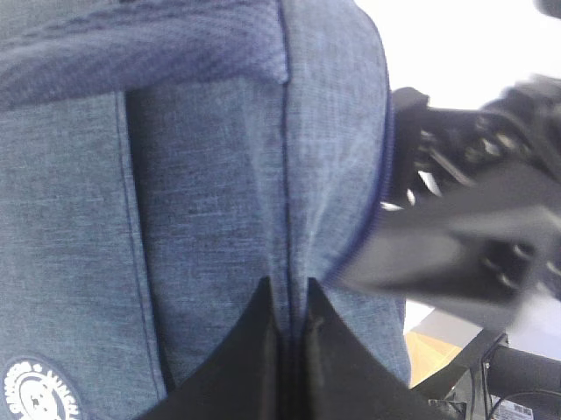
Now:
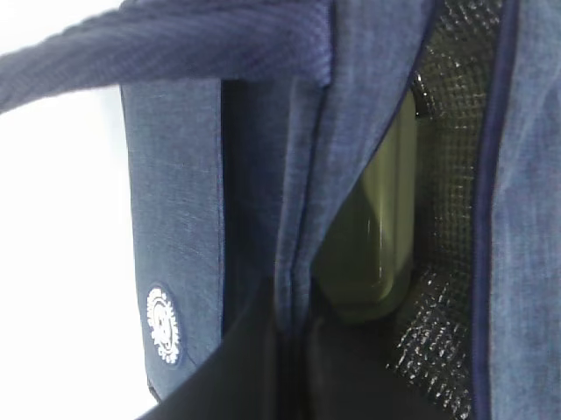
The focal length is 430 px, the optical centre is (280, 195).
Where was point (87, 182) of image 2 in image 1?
out of view
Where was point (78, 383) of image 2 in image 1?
out of view
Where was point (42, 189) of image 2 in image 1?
out of view
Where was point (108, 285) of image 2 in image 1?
out of view
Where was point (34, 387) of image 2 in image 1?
out of view
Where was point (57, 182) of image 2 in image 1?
out of view
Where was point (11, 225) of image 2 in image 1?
out of view
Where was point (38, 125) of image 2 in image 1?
out of view
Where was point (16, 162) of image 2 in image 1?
out of view
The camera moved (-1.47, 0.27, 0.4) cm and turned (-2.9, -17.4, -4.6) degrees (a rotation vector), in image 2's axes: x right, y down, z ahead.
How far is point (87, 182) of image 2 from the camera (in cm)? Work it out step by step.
In image 1: out of view, so can't triangulate
Depth by eye ≈ 24.9 cm
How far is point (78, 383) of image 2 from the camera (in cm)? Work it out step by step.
In image 1: out of view, so can't triangulate
Depth by eye ≈ 26.6 cm
